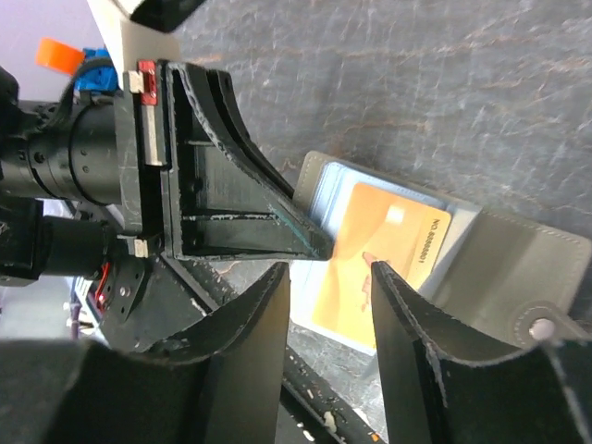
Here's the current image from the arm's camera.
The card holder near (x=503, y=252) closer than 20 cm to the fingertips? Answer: Yes.
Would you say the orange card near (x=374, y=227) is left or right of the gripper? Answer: Right.
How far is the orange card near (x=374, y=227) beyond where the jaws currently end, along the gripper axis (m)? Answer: 0.055 m.
